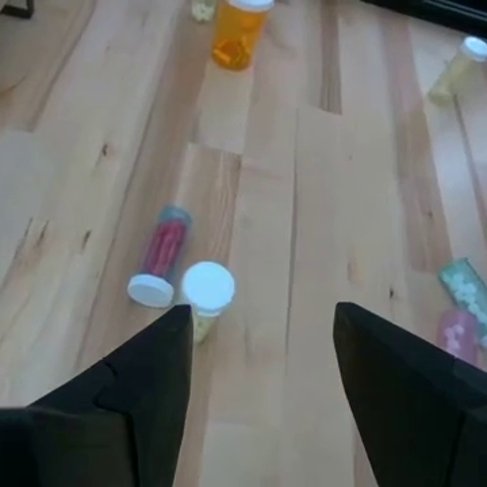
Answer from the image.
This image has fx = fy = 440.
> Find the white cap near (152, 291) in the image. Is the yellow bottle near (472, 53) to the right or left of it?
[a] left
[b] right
[b] right
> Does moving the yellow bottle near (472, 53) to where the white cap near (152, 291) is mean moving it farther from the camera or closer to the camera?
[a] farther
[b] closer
[b] closer
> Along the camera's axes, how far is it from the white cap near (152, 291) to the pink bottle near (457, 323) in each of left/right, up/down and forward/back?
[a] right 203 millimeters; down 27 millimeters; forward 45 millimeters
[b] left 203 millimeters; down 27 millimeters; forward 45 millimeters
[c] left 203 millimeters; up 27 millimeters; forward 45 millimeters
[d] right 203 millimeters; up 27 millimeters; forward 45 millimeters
[a] right 203 millimeters; down 27 millimeters; forward 45 millimeters
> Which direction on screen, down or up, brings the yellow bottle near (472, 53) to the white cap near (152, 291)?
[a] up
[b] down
[b] down
